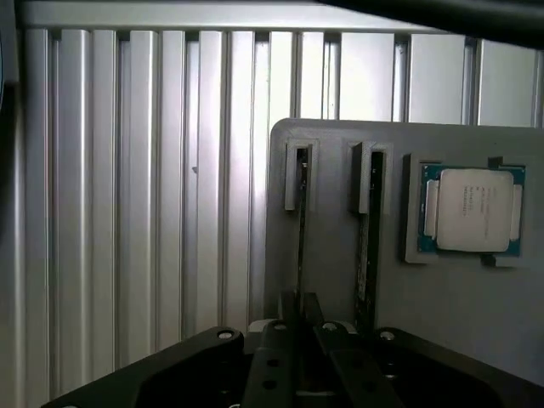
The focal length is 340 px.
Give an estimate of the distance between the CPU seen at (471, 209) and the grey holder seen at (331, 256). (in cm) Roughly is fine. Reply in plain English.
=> A string stretched from the CPU seen at (471, 209) to the grey holder seen at (331, 256) would measure 7 cm.
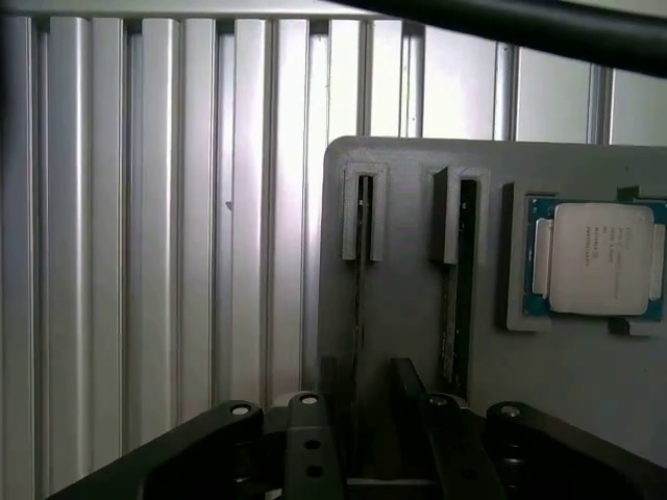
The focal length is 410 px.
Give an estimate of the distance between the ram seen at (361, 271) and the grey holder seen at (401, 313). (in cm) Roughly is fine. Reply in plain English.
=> A string stretched from the ram seen at (361, 271) to the grey holder seen at (401, 313) would measure 4 cm.
